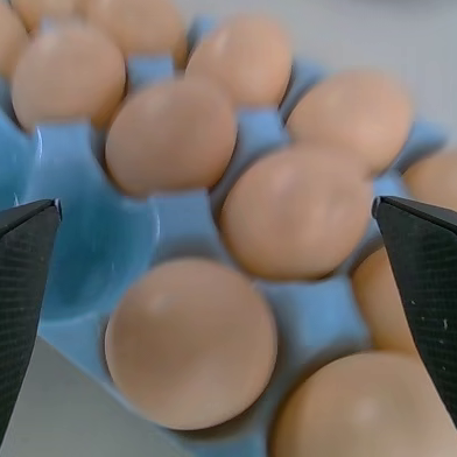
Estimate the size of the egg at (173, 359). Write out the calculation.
Actual span ≈ 4.0 cm
Edge pixels: (127, 399), (257, 290)
Span in the image = √((257 - 127)² + (399 - 290)²) = 170 px
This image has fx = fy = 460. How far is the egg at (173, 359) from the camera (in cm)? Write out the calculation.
Depth = focal length × actual span / span in the image = 460 × 4.0 / 170 = 10.8 cm
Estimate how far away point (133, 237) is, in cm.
14.0
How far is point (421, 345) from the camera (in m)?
0.083
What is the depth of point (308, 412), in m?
0.107
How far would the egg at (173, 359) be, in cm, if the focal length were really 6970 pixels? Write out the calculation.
Depth = focal length × actual span / span in the image = 6970 × 4.0 / 170 = 164.0 cm
